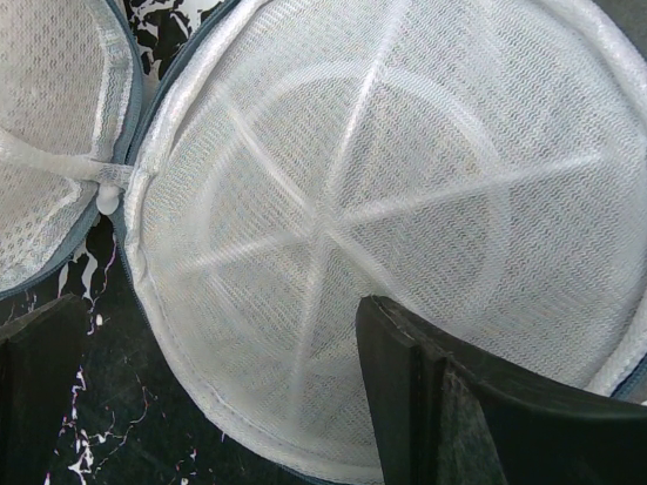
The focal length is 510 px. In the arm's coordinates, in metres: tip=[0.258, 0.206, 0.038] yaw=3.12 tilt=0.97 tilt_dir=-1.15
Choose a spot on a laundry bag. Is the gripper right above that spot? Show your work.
Laundry bag: pixel (402, 139)
Spot straight below the gripper: (259, 296)
Gap right in the image ≈ 0.046 m
Gap up in the image ≈ 0.048 m
Image right, in the arm's axes = (cos(yaw), sin(yaw)) = (cos(3.12), sin(3.12)) = (-1.000, 0.022)
Image up, in the arm's axes = (-sin(yaw), cos(yaw)) = (-0.022, -1.000)
Move = gap right * image right + gap up * image up = 0.046 * (-1.000, 0.022) + 0.048 * (-0.022, -1.000) = (-0.047, -0.047) m
New position = tip + move = (0.258, 0.206) + (-0.047, -0.047) = (0.211, 0.159) m
Length of the move = sqrt((-0.047)^2 + (-0.047)^2) = 0.066 m
Lined up (within 0.02 m)? 0.066 >= 0.02, so no
